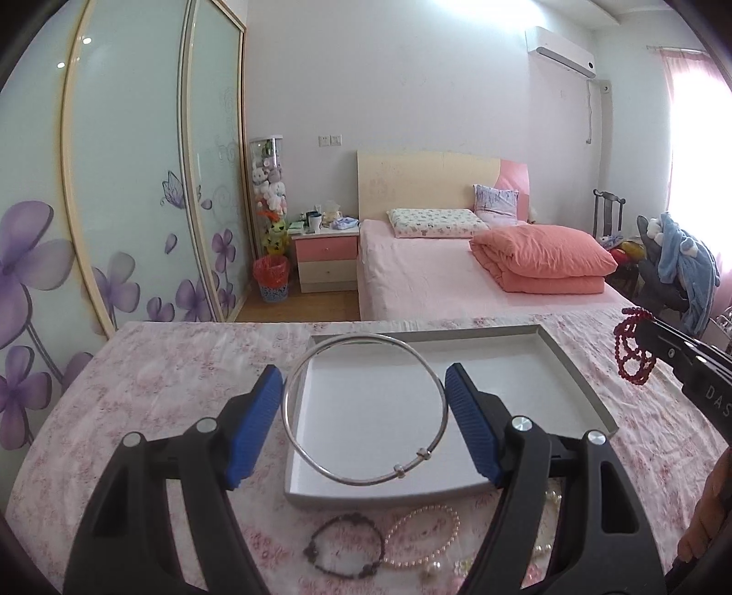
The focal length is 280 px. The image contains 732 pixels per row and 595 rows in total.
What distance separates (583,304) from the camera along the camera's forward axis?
1021mm

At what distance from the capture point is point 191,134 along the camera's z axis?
1.067 meters

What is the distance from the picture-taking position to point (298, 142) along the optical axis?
1.876 meters

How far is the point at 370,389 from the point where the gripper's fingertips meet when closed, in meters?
0.190

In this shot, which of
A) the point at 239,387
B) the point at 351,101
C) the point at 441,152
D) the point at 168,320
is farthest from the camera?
the point at 441,152

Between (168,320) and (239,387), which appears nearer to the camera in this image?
(239,387)

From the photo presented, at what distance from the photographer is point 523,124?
1.837 m

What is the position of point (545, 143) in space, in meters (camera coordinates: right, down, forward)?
(1.674, -1.442, 1.909)

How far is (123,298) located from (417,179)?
6.625 feet

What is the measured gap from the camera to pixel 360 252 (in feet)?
5.892

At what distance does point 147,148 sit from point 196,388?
1153 mm

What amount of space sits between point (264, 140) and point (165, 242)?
1131mm

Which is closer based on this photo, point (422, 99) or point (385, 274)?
point (385, 274)

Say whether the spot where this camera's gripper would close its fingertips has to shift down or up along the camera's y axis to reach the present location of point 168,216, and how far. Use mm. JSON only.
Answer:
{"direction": "up", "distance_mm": 419}

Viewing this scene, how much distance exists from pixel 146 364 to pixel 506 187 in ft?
8.223

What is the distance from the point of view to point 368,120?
183.0 centimetres

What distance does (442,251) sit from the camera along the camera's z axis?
61.41 inches

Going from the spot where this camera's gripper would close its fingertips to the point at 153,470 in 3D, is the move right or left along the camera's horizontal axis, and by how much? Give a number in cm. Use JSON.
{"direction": "left", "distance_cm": 5.9}

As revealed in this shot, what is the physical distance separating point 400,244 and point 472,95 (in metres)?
1.492

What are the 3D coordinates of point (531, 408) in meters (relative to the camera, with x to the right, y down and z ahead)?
(0.190, 0.125, 0.263)

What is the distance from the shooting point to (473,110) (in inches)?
70.71

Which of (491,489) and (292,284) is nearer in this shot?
(491,489)

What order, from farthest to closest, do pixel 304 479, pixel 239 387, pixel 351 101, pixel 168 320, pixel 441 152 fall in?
pixel 441 152
pixel 351 101
pixel 168 320
pixel 239 387
pixel 304 479

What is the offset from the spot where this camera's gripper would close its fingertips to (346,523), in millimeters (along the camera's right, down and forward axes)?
(-15, 146, 41)

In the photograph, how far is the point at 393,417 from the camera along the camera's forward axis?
27.1 centimetres

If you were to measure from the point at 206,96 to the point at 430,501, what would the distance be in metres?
1.945

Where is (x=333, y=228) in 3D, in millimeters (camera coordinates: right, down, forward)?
(-225, -496, 1948)
